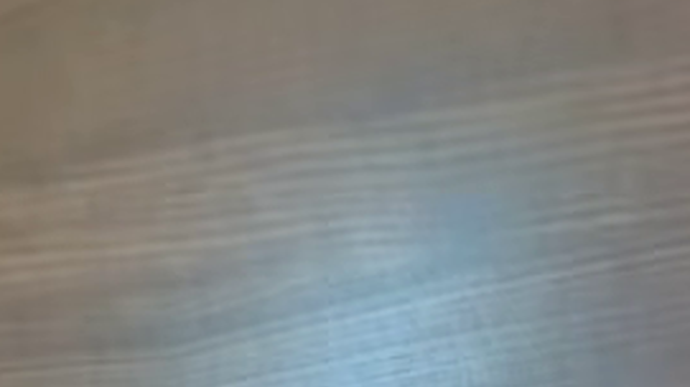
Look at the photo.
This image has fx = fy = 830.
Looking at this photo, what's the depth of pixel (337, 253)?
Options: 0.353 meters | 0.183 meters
0.353 meters

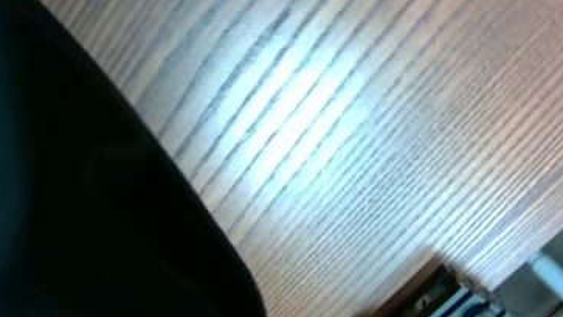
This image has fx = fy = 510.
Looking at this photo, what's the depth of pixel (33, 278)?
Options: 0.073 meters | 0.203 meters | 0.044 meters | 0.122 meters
0.203 meters

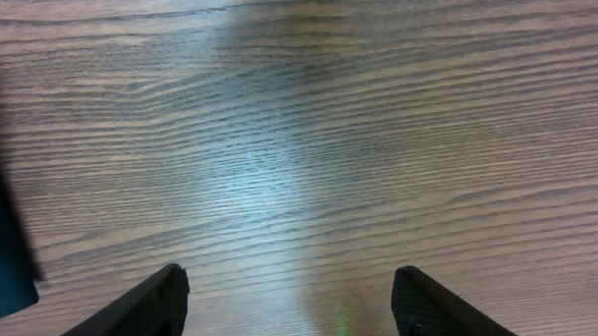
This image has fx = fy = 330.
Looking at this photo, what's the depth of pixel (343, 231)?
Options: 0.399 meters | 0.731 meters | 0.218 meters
0.218 meters

